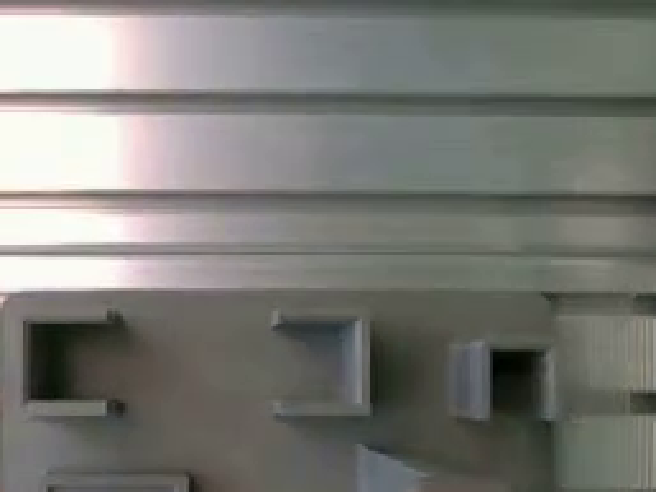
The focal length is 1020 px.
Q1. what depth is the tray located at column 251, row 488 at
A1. 38.7 cm

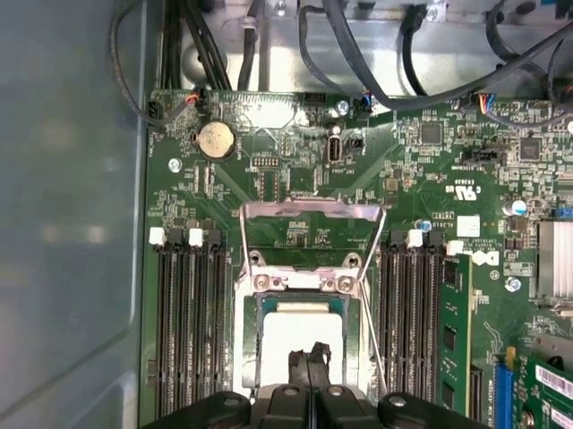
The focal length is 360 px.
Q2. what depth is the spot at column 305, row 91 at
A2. 21.8 cm

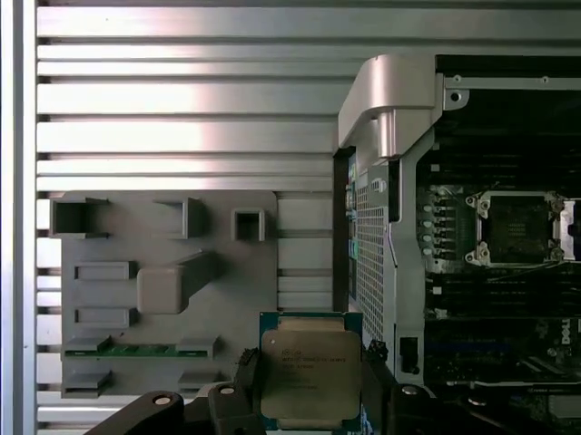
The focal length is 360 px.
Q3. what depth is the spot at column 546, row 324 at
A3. 35.1 cm

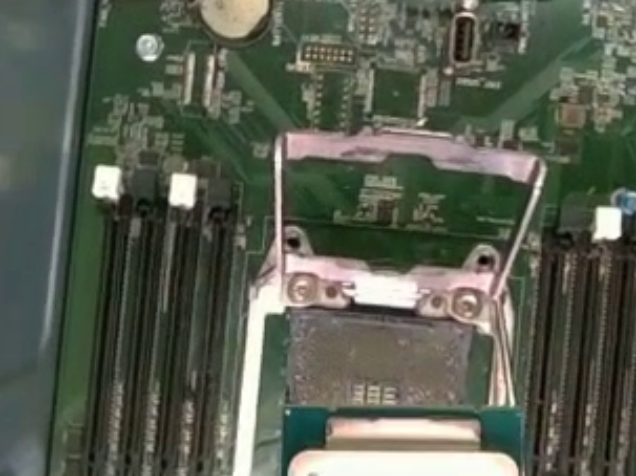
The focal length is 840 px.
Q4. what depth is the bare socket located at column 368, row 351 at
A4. 23.8 cm

